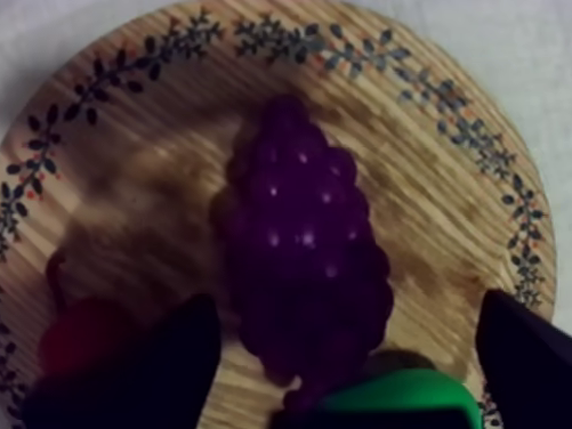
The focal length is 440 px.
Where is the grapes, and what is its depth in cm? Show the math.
Pixel: (304, 245)
Endpoints: (256, 131), (340, 377)
Span in the image = sqrt((340 - 256)**2 + (377 - 131)**2) = 260 px
Actual span ~ 10.4 cm
Depth = focal length * actual span / span in the image = 440 * 10.4 / 260 = 17.6 cm
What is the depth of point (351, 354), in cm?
17.0
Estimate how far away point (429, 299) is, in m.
0.23
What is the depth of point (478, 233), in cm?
22.5
